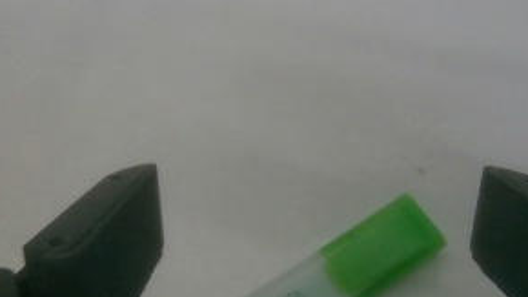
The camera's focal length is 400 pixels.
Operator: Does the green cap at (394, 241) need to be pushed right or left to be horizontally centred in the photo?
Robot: Left
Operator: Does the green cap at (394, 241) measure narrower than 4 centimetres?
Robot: Yes
